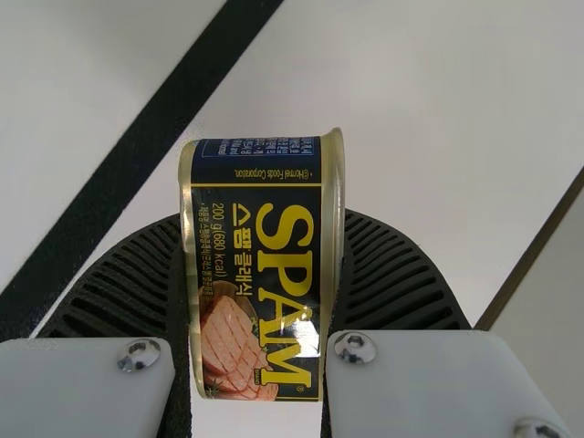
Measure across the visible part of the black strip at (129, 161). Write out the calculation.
Real size ≈ 2.3 cm
Endpoints: (113, 149), (148, 175)
Apparent size = √((148 - 113)² + (175 - 149)²) = 44 px
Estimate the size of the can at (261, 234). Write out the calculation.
Real size ≈ 7.7 cm
Endpoints: (261, 139), (261, 399)
Apparent size = 399 - 139 = 260 px
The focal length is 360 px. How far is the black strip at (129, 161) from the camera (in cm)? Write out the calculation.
Depth = focal length · real size / apparent size = 360 · 2.3 / 44 = 18.8 cm
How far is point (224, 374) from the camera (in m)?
0.105
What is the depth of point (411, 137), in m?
0.263
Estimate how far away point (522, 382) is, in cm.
5.7
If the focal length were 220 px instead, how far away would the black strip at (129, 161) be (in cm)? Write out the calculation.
Depth = focal length · real size / apparent size = 220 · 2.3 / 44 = 11.5 cm
